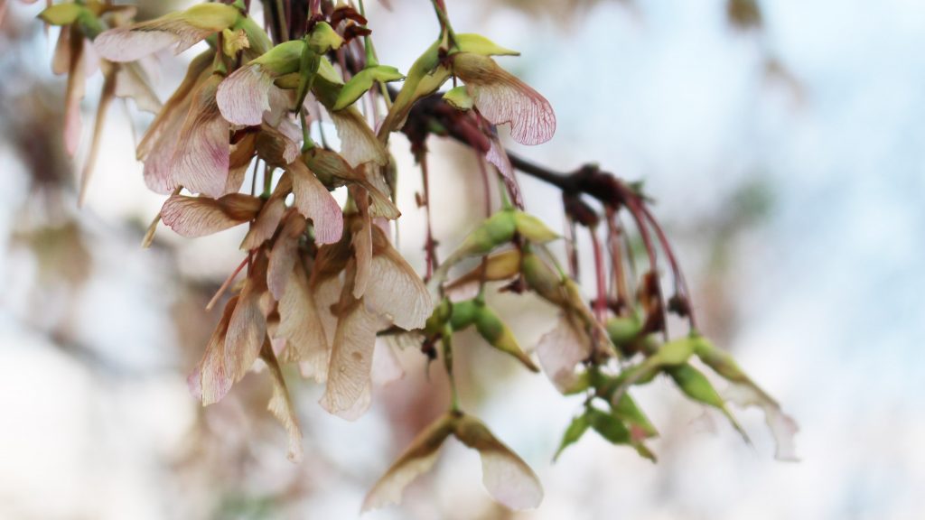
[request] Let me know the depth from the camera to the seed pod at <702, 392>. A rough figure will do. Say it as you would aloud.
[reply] ten inches
